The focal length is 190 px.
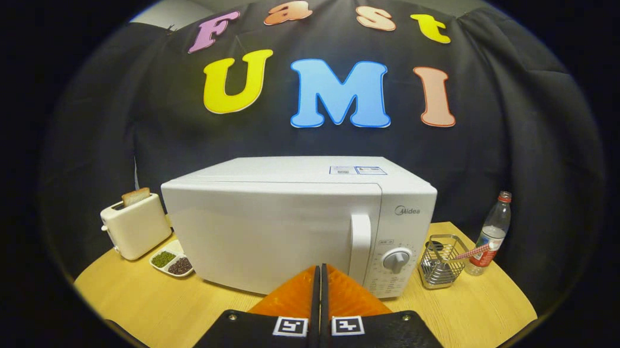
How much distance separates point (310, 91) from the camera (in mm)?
621

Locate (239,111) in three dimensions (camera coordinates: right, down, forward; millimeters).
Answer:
(-264, -270, 661)

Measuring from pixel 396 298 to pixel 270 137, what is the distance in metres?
0.65

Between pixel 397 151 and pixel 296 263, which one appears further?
pixel 397 151

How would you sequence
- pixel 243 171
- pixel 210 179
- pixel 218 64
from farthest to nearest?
pixel 218 64 → pixel 243 171 → pixel 210 179

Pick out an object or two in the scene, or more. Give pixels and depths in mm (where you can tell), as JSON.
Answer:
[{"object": "small white two-part dish", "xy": [172, 261], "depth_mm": 347}, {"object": "wire basket", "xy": [442, 262]}, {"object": "clear plastic bottle", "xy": [490, 234]}, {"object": "white toaster", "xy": [134, 225]}]

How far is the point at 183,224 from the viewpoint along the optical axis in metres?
0.24

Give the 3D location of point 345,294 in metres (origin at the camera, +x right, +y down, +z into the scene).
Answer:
(0.019, 0.081, 0.091)

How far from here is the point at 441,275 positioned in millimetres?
238

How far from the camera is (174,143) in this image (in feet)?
2.23

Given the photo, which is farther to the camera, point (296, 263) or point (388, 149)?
point (388, 149)

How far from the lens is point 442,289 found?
9.22 inches

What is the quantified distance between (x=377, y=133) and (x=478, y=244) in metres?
0.50

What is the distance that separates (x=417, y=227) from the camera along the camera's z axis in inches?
7.48

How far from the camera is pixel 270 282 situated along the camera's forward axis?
0.25 meters

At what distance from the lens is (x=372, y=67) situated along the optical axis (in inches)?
22.63

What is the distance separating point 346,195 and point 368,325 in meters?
0.15

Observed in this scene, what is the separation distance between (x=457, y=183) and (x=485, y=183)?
153mm
